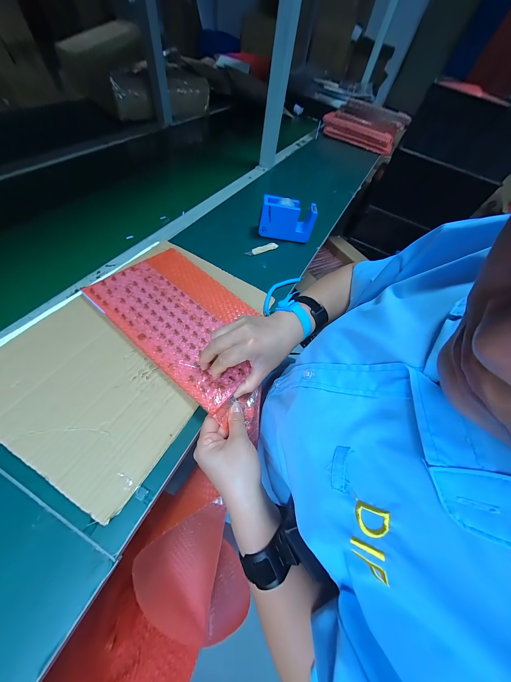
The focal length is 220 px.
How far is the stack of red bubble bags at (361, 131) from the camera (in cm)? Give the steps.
Endpoints: (323, 115), (398, 142)
Real span ~ 36.4 cm
Span in pixels = sqrt((398 - 323)**2 + (142 - 115)**2) = 80 px
Depth = focal length * real span / span in pixels = 220 * 36.4 / 80 = 100.1 cm
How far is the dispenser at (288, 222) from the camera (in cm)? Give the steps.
Endpoints: (261, 212), (315, 222)
Real span ~ 13.5 cm
Span in pixels = sqrt((315 - 261)**2 + (222 - 212)**2) = 55 px
Depth = focal length * real span / span in pixels = 220 * 13.5 / 55 = 54.0 cm
